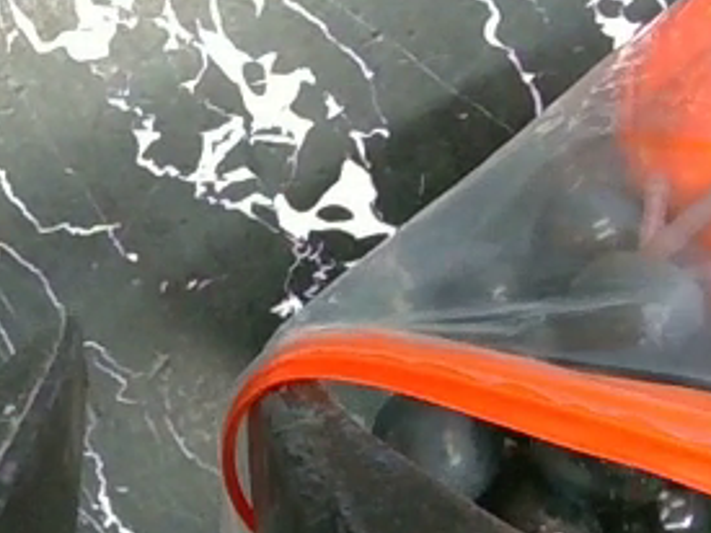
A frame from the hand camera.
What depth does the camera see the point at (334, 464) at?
~100mm
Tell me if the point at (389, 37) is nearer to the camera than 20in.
yes
